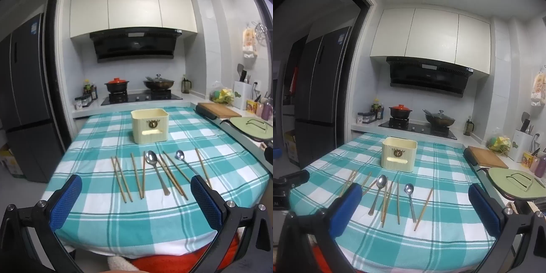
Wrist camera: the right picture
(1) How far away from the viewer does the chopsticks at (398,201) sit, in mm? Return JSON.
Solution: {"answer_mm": 393}
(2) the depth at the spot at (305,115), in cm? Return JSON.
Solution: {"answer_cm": 115.0}
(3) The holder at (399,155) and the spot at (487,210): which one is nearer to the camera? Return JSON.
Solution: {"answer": "spot at (487,210)"}
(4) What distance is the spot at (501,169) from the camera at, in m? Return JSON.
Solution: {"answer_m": 0.560}
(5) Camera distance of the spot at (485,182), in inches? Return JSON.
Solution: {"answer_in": 19.7}
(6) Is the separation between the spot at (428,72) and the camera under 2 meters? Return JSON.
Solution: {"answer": true}
